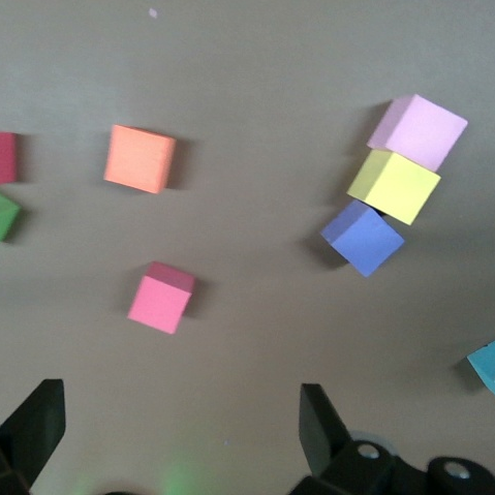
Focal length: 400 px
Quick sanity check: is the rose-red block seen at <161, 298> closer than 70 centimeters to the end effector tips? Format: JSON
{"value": true}
